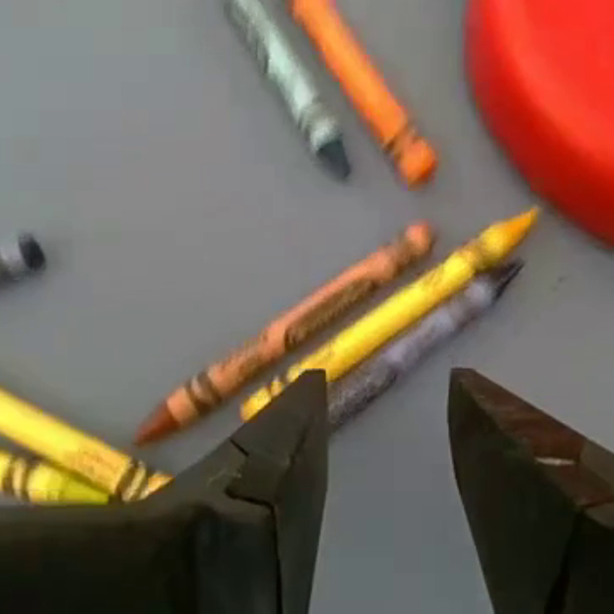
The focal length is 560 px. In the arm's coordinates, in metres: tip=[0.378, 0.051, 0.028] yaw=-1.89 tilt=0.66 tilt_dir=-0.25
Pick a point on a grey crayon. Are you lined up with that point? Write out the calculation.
Grey crayon: at (411, 348)
Where the gripper would land if lowered vertically: (389, 415)
Gap right in the picture ≈ 0.005 m
Gap up in the picture ≈ 0.016 m
Picture right, in the arm's axes = (cos(yaw), sin(yaw)) = (cos(-1.89), sin(-1.89)) = (-0.314, -0.949)
Picture up, in the arm's axes = (-sin(yaw), cos(yaw)) = (0.949, -0.314)
Move = gap right · picture right + gap up · picture up = 0.005 · (-0.314, -0.949) + 0.016 · (0.949, -0.314) = (0.014, -0.010) m
New position = tip + move = (0.378, 0.051) + (0.014, -0.010) = (0.392, 0.041) m
Distance to move = √(0.014² + (-0.010)²) = 0.017 m
Lined up (within 0.02 m)? 0.017 < 0.02, so yes
